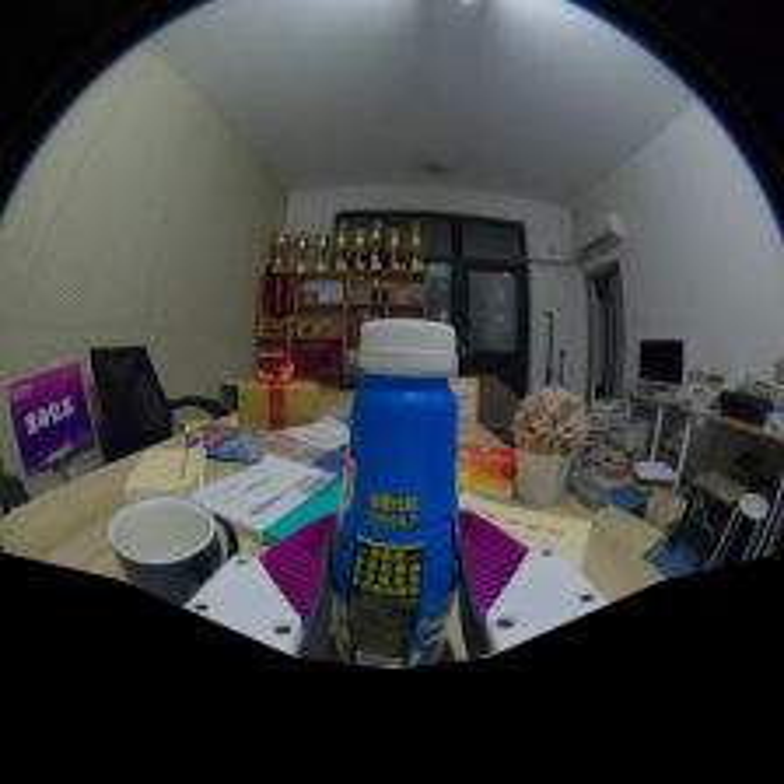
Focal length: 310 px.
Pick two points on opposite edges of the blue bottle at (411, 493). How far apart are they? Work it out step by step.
Actual span ≈ 3.6 cm
Edge pixels: (347, 491), (455, 495)
Apparent span = √((455 − 347)² + (495 − 491)²) = 108 px
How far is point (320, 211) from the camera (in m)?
3.24
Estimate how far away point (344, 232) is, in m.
3.25
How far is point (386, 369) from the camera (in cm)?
9.4
